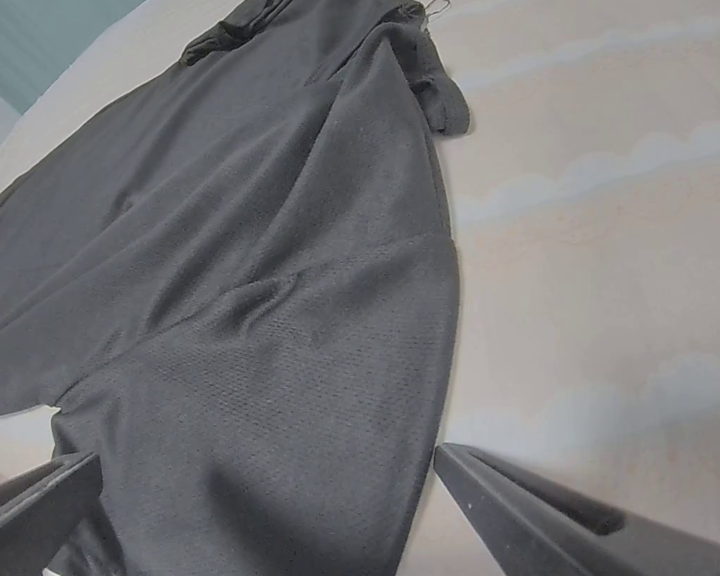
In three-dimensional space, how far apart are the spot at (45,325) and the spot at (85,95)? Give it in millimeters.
570
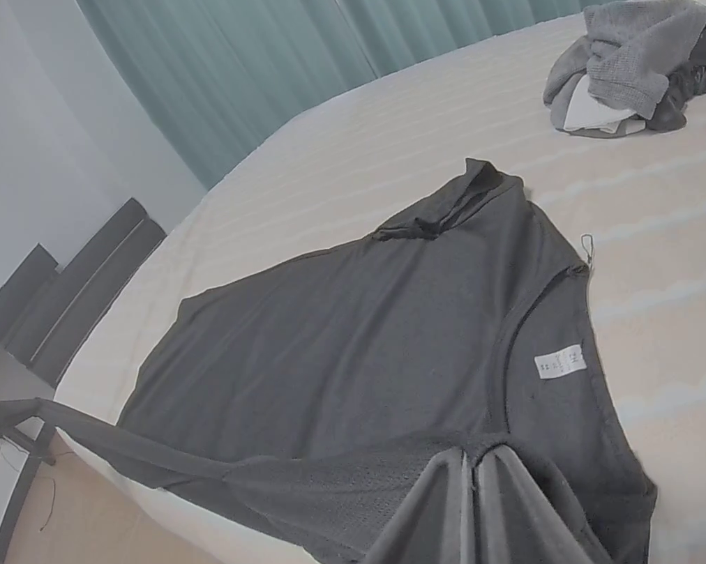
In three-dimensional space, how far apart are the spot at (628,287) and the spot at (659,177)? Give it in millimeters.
143
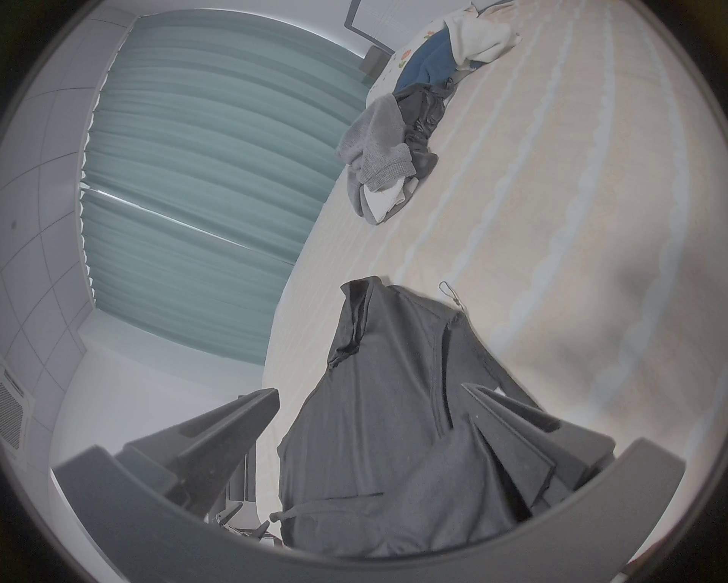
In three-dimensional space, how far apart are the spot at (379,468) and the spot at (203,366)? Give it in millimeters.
2737
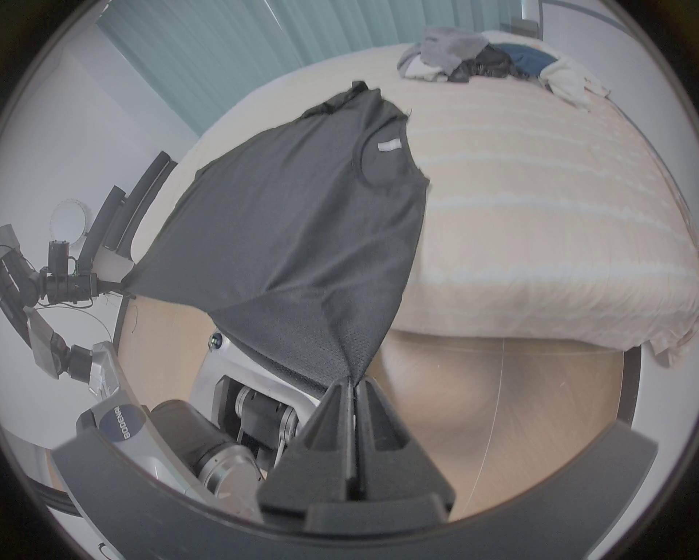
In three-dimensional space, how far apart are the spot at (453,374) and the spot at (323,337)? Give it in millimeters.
510
